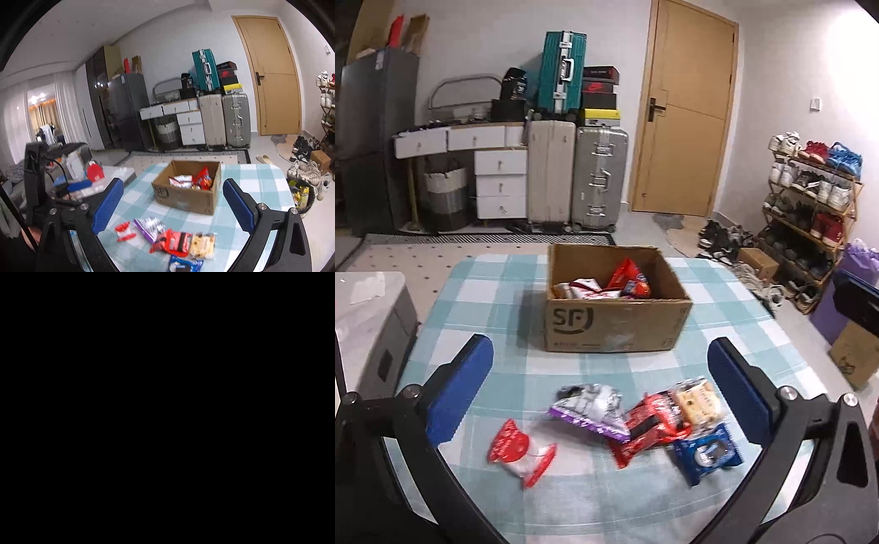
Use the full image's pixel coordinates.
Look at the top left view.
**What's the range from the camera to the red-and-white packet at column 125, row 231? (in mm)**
333 mm

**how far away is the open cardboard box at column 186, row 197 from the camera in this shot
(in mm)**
383 mm

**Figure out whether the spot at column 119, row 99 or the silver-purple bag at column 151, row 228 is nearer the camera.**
the silver-purple bag at column 151, row 228

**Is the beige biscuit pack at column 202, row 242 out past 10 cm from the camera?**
yes

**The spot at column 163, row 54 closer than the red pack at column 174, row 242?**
no

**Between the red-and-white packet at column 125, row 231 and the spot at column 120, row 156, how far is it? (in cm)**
249.6 cm

